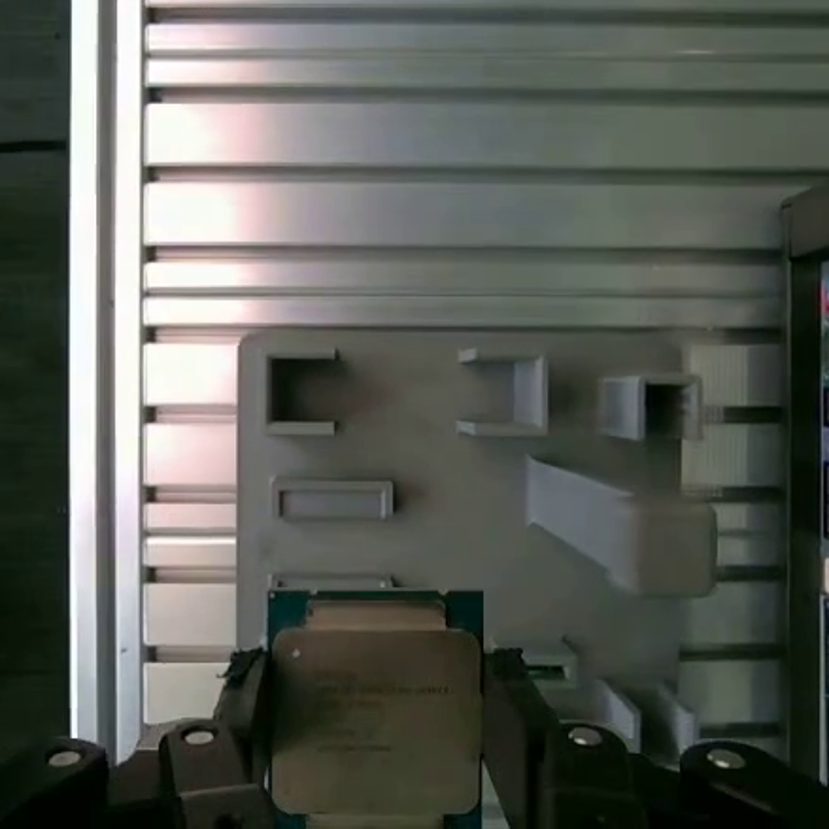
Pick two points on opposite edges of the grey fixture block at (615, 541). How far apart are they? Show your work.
True size: about 2.7 cm
Opposite edges: (607, 573), (628, 492)
Size in pixels = sqrt((628 - 607)^2 + (573 - 492)^2) = 84 px
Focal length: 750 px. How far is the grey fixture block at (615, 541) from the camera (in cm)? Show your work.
Distance from the camera = focal length * true size / size in pixels = 750 * 2.7 / 84 = 24.1 cm
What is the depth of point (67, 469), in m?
1.204
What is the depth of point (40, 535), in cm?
120.1
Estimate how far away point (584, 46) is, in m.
0.372
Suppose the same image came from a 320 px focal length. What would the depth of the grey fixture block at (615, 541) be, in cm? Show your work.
Distance from the camera = focal length * true size / size in pixels = 320 * 2.7 / 84 = 10.3 cm
